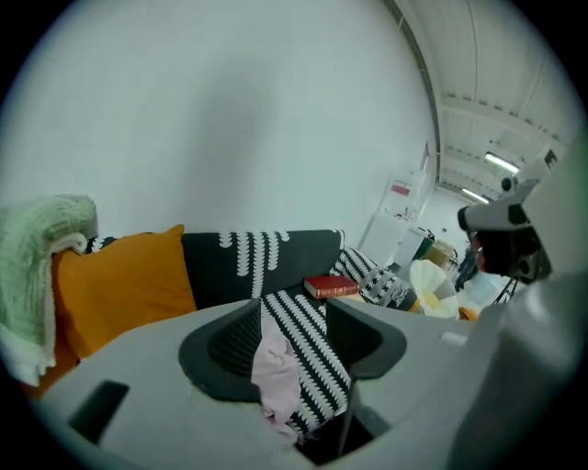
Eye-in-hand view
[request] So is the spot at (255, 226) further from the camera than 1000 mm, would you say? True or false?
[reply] false
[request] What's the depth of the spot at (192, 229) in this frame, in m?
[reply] The spot at (192, 229) sits about 0.431 m away.
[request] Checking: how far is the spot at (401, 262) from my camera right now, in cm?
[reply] Close to 183.1 cm.
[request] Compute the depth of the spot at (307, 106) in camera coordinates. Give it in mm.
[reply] Roughly 455 mm.
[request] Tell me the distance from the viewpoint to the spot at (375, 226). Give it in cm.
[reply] Roughly 119.9 cm from the viewpoint.
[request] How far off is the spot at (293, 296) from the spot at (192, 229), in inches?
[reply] Roughly 21.8 in in a straight line.
